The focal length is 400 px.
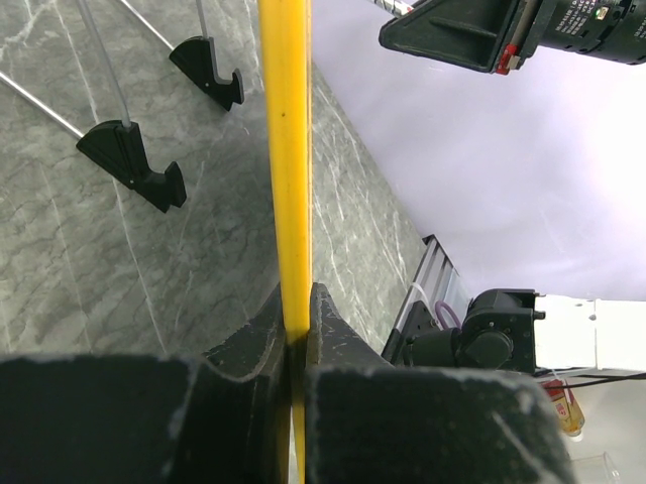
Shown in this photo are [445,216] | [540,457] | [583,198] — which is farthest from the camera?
[445,216]

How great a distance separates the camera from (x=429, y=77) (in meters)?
0.578

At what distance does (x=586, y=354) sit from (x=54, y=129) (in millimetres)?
449

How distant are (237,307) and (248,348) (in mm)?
230

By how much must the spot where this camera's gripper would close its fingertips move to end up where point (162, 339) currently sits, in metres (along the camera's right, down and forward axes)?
(-0.095, 0.042, 0.100)

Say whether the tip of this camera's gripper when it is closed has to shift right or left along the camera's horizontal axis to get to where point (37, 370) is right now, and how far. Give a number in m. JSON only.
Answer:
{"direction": "left", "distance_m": 0.019}

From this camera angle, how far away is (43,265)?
0.214m

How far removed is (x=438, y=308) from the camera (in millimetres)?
590

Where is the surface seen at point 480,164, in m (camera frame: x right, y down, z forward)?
(0.247, -0.124, 0.609)

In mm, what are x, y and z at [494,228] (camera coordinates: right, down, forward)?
(285, -27, 650)

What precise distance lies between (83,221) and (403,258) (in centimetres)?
42.6

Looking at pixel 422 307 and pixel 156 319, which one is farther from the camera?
pixel 422 307

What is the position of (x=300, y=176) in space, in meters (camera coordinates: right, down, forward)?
(-0.004, -0.013, 0.077)

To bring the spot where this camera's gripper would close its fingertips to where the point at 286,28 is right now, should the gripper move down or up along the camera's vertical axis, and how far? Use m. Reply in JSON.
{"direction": "up", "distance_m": 0.051}

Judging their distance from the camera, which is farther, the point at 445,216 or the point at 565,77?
the point at 445,216

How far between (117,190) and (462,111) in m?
0.499

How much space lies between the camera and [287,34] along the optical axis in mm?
61

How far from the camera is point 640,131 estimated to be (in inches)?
20.30

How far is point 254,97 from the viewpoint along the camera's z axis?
43.9cm

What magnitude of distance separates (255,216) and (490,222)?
0.439 meters

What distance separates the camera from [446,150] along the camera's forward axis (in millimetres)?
616

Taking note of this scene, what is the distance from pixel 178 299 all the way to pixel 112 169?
9.8cm

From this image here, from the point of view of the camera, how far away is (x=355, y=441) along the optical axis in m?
0.031

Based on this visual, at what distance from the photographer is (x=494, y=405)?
3.2 cm

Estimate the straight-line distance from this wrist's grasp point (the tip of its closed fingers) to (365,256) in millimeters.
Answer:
346

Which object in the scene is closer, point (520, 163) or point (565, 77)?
point (565, 77)

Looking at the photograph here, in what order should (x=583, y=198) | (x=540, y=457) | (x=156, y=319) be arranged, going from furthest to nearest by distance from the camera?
1. (x=583, y=198)
2. (x=156, y=319)
3. (x=540, y=457)
